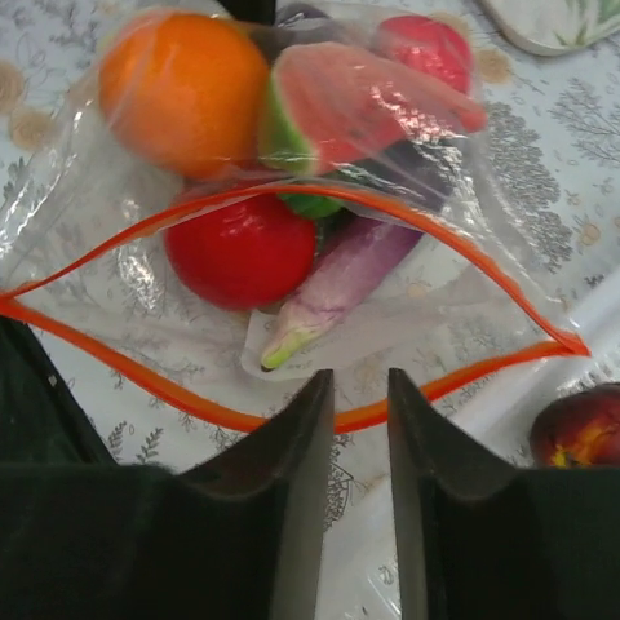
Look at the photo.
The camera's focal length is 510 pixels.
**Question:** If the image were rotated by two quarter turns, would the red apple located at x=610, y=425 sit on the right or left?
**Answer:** Left.

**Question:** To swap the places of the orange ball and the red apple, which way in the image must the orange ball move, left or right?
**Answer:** Right.

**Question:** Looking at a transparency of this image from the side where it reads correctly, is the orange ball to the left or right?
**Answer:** Left.

